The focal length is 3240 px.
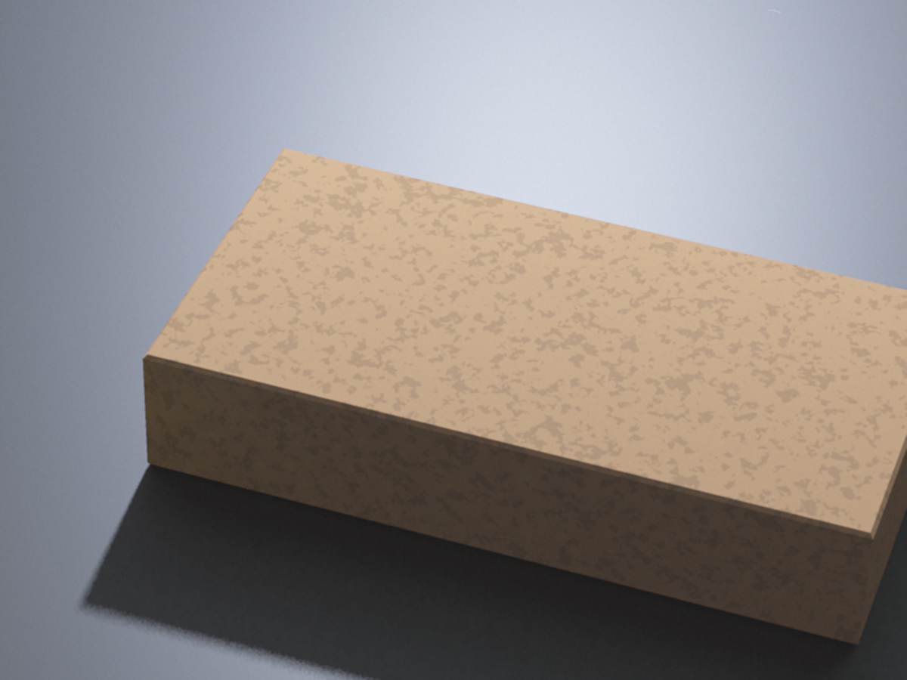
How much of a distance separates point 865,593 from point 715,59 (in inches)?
7.79

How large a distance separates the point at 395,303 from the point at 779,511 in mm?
94

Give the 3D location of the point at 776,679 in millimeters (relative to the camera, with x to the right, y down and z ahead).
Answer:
(61, 64, 612)

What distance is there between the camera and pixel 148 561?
633 mm

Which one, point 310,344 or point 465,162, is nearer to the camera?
point 310,344

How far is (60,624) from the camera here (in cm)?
61.9

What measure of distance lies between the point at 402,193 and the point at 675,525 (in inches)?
4.16

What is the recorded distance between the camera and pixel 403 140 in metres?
0.743

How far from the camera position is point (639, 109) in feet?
2.477

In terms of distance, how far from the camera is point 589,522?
62.3cm

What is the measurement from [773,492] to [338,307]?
0.324ft

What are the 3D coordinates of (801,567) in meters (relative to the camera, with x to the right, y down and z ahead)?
(0.066, 0.043, 0.612)

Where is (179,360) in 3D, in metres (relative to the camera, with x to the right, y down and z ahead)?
(-0.054, 0.004, 0.635)

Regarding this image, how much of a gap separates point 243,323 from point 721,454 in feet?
0.327

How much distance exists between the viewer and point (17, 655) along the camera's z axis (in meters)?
0.612

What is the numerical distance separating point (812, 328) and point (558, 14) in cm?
16.4

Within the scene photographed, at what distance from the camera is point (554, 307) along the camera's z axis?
2.136 ft

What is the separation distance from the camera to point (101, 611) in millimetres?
622

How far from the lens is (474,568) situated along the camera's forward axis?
634 millimetres

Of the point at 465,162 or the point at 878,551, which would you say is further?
the point at 465,162
